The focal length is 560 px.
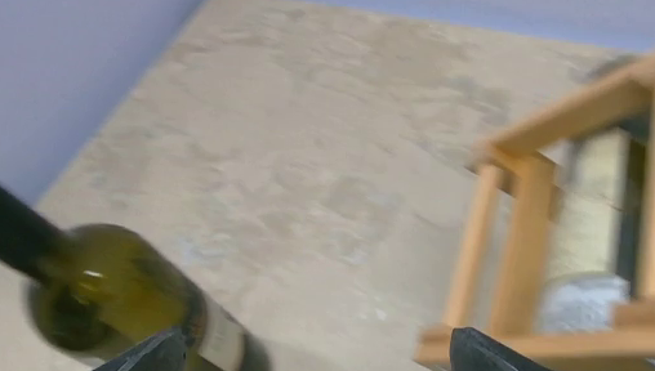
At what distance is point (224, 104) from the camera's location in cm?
63.3

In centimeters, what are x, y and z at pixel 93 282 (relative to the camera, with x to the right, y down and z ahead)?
(-11.5, 4.8, 27.2)

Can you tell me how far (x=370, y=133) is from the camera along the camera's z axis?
55.1 cm

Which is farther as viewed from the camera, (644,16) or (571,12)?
(571,12)

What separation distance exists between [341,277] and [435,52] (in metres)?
0.27

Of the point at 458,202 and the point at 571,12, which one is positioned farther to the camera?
the point at 571,12

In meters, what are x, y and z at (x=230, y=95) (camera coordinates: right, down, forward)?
(-0.111, -0.102, 0.639)

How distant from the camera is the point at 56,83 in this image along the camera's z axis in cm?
64.6

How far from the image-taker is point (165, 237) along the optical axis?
1.799 feet

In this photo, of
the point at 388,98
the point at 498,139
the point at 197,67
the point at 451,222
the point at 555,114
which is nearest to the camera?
the point at 555,114

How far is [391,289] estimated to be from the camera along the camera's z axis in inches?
17.88

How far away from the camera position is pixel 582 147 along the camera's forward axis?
10.80 inches

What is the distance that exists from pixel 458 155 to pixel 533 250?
242 millimetres

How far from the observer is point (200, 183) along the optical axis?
0.58 meters

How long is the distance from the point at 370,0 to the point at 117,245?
0.47 m

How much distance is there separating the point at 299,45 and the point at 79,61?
26.3 centimetres

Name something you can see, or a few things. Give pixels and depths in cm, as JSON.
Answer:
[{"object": "bottle", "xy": [227, 370], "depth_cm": 37.0}]

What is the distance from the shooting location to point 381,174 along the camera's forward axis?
0.52 metres
